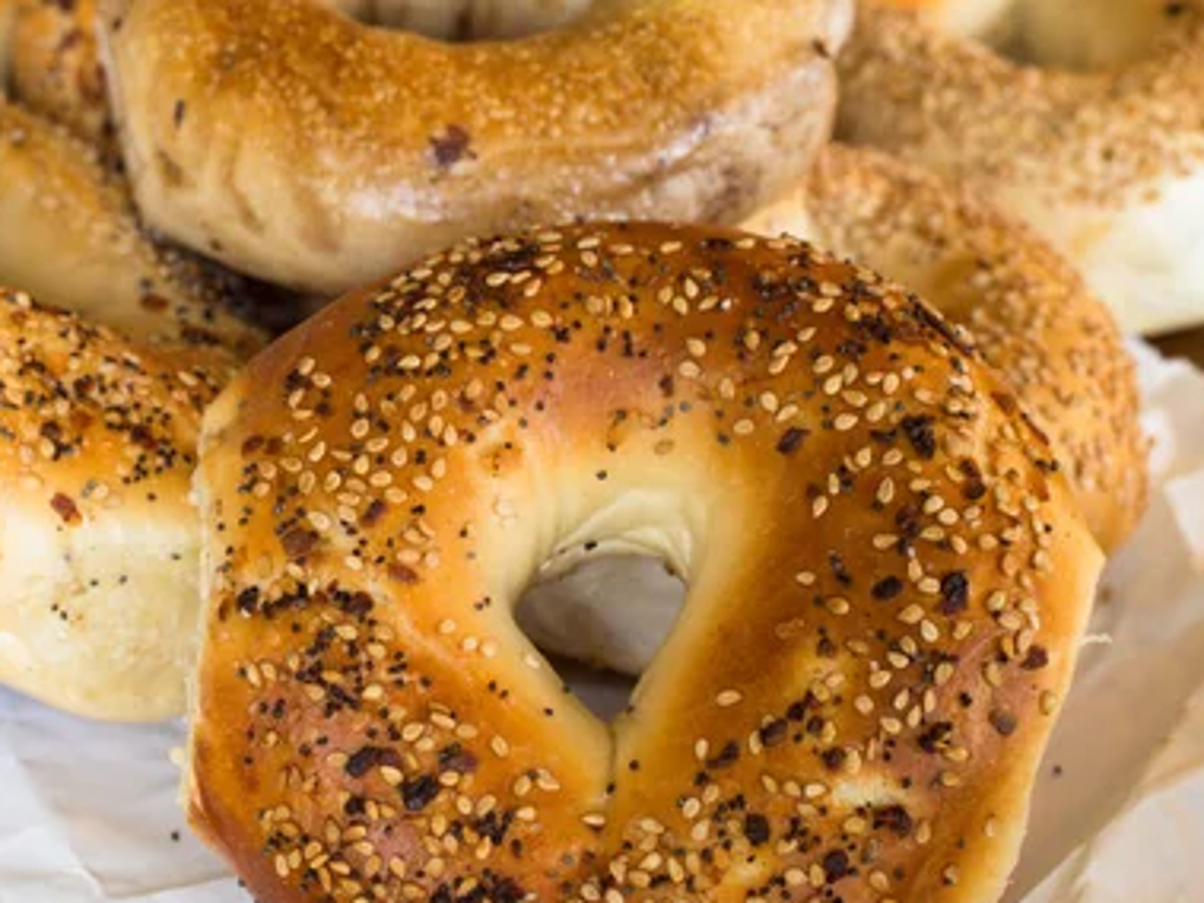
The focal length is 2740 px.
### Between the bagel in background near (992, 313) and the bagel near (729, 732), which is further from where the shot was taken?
The bagel in background.

